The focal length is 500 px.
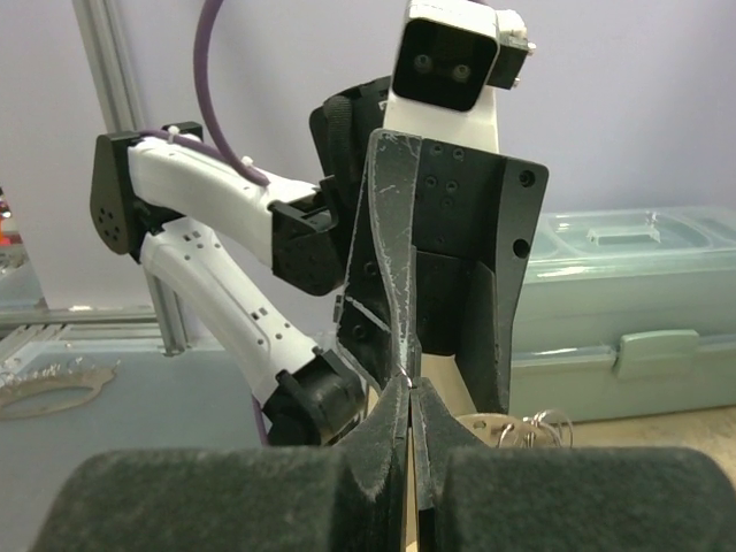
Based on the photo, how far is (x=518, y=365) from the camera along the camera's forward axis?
1.727 ft

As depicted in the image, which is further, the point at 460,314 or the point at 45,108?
the point at 45,108

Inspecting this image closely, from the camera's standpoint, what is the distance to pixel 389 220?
0.204 meters

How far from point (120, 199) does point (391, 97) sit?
1.092 ft

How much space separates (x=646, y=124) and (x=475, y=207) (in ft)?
1.809

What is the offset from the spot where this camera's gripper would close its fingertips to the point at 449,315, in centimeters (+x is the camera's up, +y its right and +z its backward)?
(0.9, 2.6, -8.7)

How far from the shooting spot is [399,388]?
0.399 ft

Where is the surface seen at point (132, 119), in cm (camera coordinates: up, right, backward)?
(19.7, -29.4, -65.9)

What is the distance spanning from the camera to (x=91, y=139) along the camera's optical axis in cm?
78.8

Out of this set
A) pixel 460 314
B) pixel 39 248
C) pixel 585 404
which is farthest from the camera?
pixel 39 248

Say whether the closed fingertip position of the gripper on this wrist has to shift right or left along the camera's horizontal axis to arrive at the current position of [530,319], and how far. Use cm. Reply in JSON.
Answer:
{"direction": "right", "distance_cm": 16.3}

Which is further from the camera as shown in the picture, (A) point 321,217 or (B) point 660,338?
(B) point 660,338

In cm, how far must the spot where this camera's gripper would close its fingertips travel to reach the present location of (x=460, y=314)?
9.1

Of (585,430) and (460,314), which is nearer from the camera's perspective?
(460,314)

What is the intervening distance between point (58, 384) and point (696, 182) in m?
0.936

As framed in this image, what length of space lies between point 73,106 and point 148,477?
879 millimetres

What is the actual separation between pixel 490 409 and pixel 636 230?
51.3 centimetres

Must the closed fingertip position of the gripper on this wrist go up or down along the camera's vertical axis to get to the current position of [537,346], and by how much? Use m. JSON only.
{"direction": "down", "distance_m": 0.050}

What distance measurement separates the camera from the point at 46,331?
0.883 meters

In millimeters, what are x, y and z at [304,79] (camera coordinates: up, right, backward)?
(246, -79, -640)

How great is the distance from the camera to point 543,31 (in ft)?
1.996

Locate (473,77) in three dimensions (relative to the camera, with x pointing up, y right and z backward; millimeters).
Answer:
(88, 47, -218)

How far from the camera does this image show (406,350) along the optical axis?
0.536 ft

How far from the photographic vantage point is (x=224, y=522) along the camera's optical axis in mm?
32

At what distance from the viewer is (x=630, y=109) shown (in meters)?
0.631

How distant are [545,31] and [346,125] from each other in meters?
0.446

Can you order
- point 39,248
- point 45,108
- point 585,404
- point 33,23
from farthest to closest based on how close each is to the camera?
1. point 39,248
2. point 45,108
3. point 33,23
4. point 585,404
